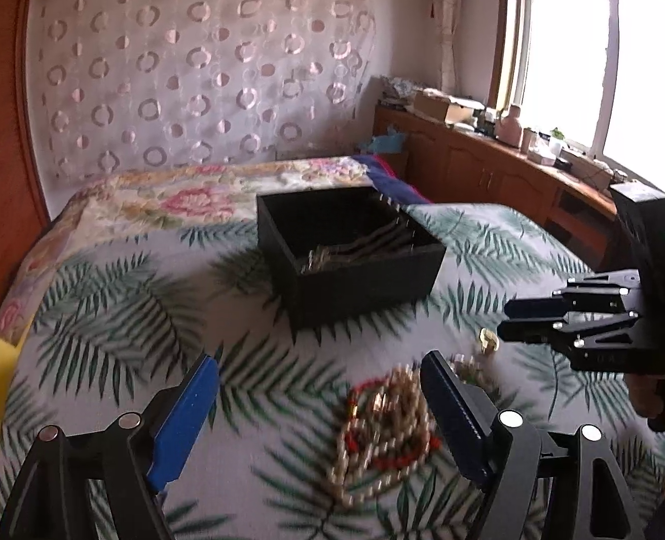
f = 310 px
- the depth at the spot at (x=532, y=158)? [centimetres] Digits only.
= 122.2
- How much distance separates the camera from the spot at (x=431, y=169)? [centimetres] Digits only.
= 177.0
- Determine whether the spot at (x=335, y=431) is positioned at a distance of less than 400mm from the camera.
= Yes.
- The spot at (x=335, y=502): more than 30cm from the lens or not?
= No.
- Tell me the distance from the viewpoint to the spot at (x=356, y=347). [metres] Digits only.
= 0.222
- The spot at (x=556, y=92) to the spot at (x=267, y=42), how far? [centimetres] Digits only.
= 183.5
